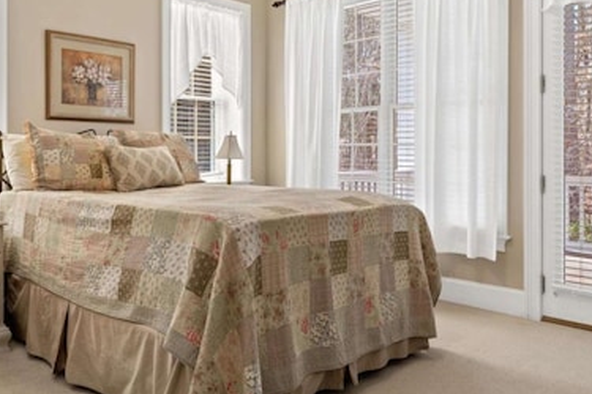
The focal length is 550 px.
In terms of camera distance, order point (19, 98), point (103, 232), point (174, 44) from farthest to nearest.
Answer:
point (174, 44) → point (19, 98) → point (103, 232)

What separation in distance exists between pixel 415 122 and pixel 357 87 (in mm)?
661

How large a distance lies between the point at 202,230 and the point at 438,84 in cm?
265

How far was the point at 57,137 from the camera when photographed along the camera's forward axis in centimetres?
310

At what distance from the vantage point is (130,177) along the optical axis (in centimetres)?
317

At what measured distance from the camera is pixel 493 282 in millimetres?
3986

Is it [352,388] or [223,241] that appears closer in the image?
[223,241]

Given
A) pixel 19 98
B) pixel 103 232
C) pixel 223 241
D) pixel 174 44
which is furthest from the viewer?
pixel 174 44

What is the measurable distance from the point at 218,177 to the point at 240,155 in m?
0.45

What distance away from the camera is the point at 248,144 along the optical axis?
16.7 feet

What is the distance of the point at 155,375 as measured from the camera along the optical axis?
200 cm

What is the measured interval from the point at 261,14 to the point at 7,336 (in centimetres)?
365

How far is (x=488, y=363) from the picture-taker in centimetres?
297

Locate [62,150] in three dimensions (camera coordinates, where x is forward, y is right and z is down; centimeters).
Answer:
(306, -138, -27)

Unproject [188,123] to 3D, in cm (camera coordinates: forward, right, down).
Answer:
(467, -95, -64)

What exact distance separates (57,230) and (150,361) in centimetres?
99

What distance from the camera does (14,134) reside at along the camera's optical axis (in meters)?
3.30

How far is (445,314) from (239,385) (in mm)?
2350

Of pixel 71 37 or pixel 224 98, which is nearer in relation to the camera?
pixel 71 37

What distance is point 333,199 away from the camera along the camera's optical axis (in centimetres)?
270

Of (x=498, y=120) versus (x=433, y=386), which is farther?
(x=498, y=120)

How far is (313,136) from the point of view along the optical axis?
4.80 metres

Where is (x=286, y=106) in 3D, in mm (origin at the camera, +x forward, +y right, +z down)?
(5003, -98, -839)
